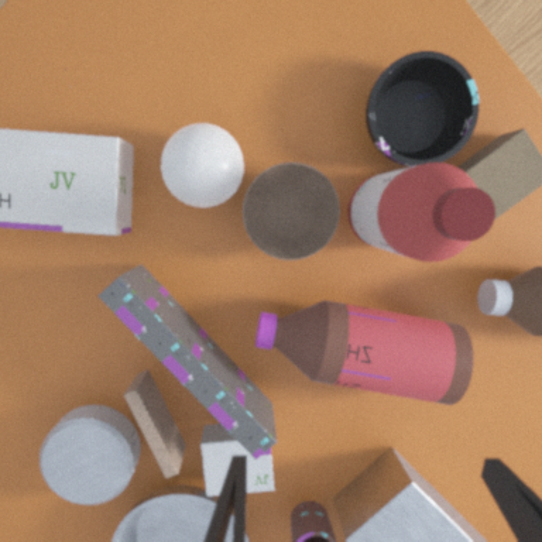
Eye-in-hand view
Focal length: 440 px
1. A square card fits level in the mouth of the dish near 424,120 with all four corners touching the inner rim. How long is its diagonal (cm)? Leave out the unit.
7.9
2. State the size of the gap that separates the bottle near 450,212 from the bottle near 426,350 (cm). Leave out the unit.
5.1
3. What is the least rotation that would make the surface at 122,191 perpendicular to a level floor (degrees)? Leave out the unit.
2
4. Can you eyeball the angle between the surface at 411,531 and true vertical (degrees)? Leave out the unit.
90
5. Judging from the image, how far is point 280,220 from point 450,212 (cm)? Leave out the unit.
17.6
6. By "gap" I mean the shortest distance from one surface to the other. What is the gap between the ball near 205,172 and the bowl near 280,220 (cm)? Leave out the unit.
0.8
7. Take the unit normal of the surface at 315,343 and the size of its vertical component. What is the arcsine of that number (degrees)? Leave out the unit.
56
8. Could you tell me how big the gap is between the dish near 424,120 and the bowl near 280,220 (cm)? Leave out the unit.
4.7
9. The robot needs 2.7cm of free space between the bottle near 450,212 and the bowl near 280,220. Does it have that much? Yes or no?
no
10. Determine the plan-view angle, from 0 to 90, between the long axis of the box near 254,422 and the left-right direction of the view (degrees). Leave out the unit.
49
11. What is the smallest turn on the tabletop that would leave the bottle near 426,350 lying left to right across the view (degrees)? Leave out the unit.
11
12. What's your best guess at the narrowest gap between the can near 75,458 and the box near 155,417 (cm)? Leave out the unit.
2.4
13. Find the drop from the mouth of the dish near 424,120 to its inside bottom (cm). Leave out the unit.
3.0
